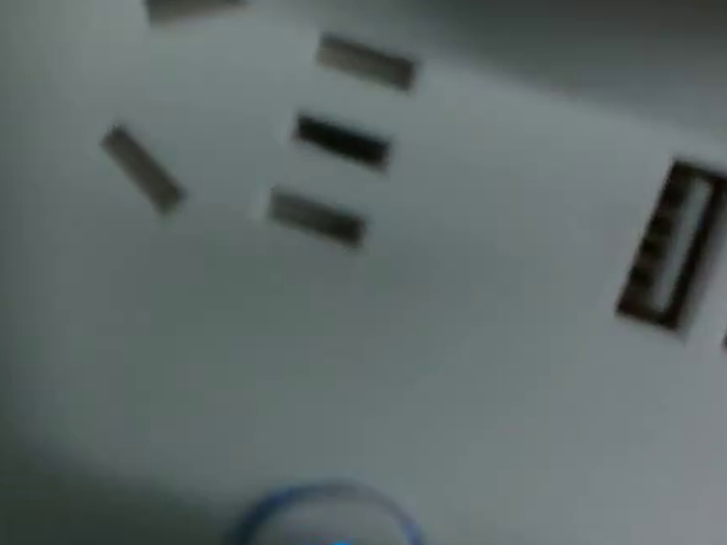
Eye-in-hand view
The camera's distance to pixel (362, 120) comes out to 118 mm.
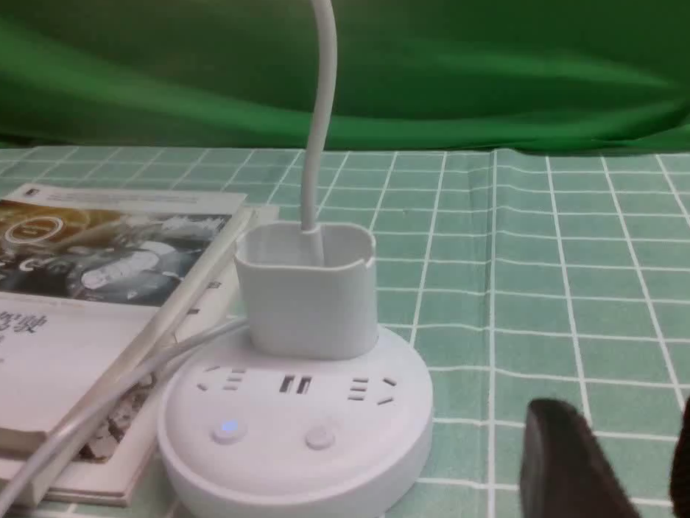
The camera's distance to pixel (544, 278) comes out to 448 mm.
